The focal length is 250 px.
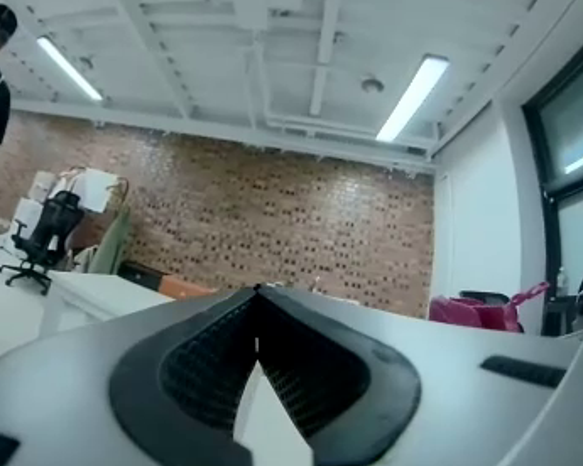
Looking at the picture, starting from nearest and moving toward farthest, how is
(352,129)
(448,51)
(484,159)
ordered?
(448,51), (484,159), (352,129)

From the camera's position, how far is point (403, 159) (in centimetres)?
297.9

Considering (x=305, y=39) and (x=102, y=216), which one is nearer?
(x=305, y=39)

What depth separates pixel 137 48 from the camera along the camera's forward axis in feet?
6.479

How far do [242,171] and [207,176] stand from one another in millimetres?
453

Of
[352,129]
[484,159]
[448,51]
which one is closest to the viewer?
[448,51]

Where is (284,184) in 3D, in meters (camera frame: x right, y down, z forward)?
(-0.073, -0.563, 2.996)

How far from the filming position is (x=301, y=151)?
119.33 inches

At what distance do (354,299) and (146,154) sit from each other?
3.158 m

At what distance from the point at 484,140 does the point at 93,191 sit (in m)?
4.169

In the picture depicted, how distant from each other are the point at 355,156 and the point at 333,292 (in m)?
1.592

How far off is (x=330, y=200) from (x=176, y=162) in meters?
2.001

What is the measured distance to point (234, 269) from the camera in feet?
9.322

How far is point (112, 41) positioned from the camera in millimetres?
1859

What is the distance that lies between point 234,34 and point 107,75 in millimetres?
2208

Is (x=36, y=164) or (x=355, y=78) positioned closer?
(x=355, y=78)

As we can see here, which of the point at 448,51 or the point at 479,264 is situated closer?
the point at 448,51

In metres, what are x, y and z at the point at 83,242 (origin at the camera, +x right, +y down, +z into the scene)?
(-2.616, 0.273, 2.697)

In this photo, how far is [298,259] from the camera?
2.880 metres

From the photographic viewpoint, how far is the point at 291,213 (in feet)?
9.682

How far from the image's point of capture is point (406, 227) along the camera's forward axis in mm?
2967

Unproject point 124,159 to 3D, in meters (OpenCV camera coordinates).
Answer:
(-2.317, -0.923, 2.962)

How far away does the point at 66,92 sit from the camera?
2.965 meters
